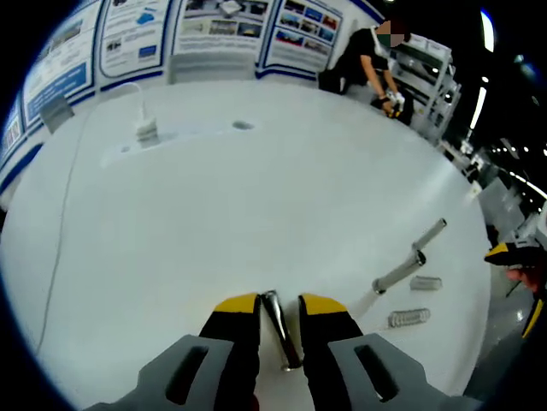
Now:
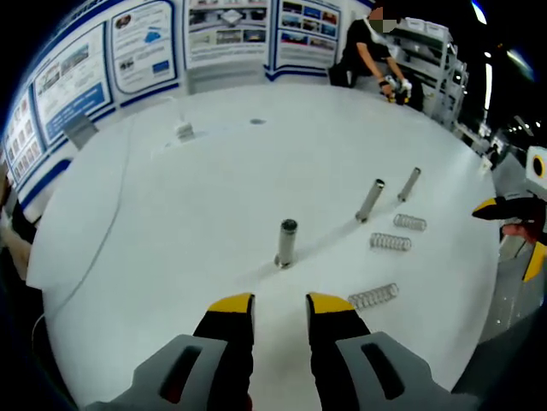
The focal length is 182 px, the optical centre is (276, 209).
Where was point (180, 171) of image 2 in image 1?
[134, 197]
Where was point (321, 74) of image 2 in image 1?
[310, 78]
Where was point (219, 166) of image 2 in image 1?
[186, 195]
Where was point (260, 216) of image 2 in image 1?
hidden
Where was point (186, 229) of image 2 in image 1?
[141, 305]
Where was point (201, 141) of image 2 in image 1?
[168, 146]
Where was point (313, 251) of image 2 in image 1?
hidden
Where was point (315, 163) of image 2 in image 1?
[319, 198]
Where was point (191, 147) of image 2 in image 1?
[154, 154]
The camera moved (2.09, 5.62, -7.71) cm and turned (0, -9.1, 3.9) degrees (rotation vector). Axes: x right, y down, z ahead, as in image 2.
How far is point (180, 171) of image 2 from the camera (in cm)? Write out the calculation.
In image 1: (134, 197)
Lens distortion: too large to triangulate
Estimated depth ≈ 25.5 cm
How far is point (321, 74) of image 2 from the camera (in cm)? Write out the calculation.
In image 1: (310, 78)
Lens distortion: too large to triangulate
Estimated depth ≈ 194.9 cm
